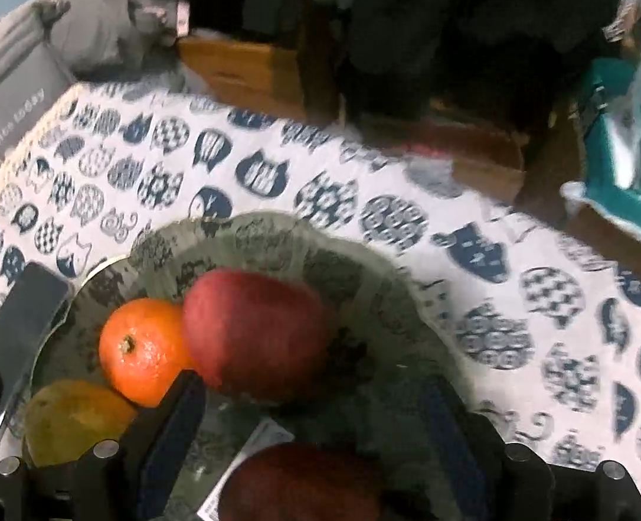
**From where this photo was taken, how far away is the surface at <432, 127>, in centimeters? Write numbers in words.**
fifty-nine centimetres

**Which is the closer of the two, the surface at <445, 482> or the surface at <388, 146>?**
the surface at <445, 482>

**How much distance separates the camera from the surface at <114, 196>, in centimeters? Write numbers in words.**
twenty-seven centimetres

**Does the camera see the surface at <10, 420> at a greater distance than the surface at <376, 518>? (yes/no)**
yes

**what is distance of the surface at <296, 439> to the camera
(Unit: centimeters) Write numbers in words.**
eighteen centimetres

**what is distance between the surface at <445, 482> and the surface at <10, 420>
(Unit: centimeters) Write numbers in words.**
thirty-one centimetres

